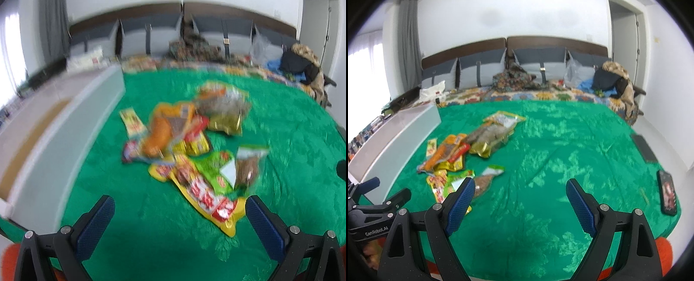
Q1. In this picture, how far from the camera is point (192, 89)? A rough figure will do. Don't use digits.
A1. forty-eight centimetres

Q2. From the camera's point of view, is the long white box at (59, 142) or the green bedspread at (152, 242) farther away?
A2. the long white box

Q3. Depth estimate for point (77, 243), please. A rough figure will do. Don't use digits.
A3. five centimetres

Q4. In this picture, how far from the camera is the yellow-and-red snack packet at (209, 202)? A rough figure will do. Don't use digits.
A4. nineteen centimetres

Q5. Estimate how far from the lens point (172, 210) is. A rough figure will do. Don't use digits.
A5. twenty centimetres

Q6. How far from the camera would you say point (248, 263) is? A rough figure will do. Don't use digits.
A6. fourteen centimetres

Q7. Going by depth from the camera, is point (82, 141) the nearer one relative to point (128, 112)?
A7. yes

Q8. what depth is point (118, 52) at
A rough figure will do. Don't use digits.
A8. one hundred twenty-two centimetres

